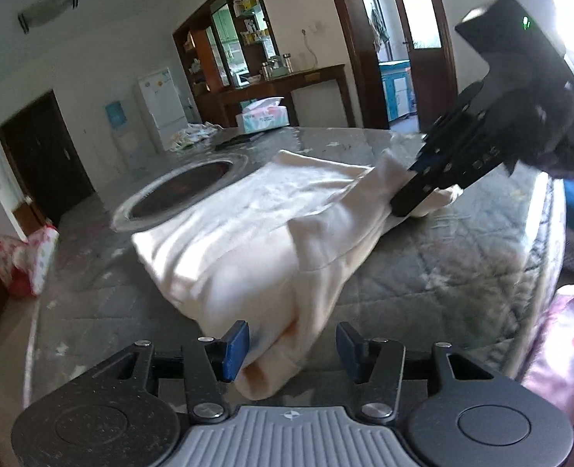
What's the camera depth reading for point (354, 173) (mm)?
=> 351
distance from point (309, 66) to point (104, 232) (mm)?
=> 2381
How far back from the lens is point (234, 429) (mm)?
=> 50
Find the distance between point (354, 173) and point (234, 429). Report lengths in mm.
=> 336
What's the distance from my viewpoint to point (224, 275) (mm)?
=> 208
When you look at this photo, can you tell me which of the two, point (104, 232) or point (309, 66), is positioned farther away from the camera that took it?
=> point (309, 66)
